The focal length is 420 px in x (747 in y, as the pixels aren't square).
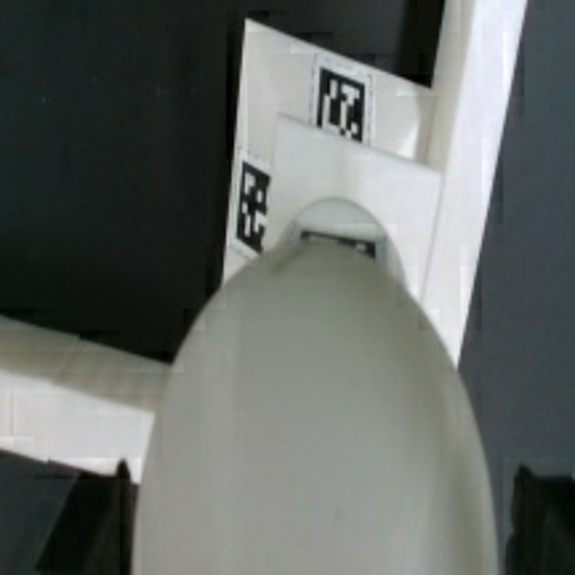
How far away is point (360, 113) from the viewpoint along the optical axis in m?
0.183

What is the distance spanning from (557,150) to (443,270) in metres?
0.078

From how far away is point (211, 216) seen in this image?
0.198m

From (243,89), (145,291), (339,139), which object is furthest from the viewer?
(145,291)

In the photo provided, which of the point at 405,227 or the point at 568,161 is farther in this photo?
the point at 568,161

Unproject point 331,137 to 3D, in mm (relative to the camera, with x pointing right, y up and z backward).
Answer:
(15, 28, -140)

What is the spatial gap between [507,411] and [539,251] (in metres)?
0.050

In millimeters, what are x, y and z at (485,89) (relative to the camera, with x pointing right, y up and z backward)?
(78, 44, -165)

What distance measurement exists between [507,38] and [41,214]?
0.666 ft

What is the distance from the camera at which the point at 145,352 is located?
0.680 ft

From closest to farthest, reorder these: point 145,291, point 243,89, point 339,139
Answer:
point 339,139 → point 243,89 → point 145,291

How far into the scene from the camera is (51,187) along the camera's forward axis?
0.192m

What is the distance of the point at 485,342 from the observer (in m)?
0.217

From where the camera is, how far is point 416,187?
0.142 m

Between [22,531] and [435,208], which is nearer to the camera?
[435,208]

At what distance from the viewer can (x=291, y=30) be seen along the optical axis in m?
0.186

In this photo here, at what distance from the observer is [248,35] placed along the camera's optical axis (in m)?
0.180

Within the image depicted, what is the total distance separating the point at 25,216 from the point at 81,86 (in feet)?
0.143

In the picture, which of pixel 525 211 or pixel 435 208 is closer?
pixel 435 208

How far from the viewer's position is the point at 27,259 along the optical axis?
0.197 m

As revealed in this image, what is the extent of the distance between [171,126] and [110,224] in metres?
0.039

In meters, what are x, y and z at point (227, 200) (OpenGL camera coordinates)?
(-0.028, 0.023, -0.197)
